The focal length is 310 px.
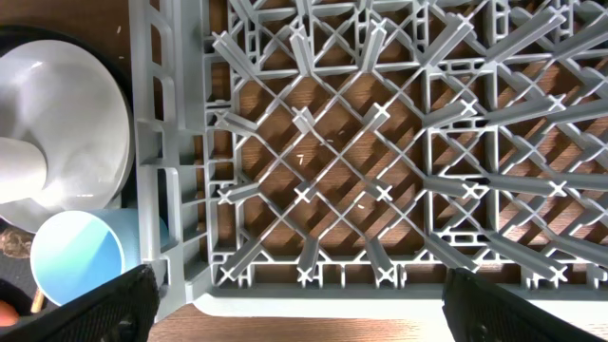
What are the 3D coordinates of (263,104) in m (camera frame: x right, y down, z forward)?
(-0.036, -0.062, 0.297)

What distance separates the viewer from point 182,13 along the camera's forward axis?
25.1 cm

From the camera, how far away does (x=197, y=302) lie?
10.68 inches

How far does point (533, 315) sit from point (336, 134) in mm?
237

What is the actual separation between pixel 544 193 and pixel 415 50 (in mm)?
149

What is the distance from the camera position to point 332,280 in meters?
0.288

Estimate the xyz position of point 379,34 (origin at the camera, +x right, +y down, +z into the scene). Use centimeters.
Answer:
(5.1, -8.9, 20.1)

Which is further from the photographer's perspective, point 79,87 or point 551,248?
point 79,87

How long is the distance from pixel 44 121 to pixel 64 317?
1.136 feet

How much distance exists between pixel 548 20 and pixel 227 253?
0.973 ft

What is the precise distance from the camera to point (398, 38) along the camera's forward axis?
0.271 m

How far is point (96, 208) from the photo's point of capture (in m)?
0.306

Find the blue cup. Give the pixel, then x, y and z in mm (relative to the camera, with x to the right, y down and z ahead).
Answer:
(77, 261), at (-193, 79, 264)

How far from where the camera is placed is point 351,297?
10.46 inches

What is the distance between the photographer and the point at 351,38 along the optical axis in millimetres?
278

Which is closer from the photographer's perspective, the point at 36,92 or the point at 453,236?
the point at 453,236

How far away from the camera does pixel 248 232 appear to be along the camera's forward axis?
301 millimetres
